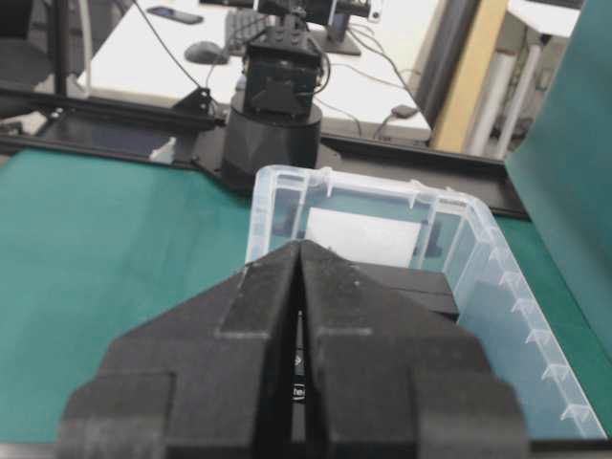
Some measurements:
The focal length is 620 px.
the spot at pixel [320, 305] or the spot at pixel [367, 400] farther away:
spot at pixel [320, 305]
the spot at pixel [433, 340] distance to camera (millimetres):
90
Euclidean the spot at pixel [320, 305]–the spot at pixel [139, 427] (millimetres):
39
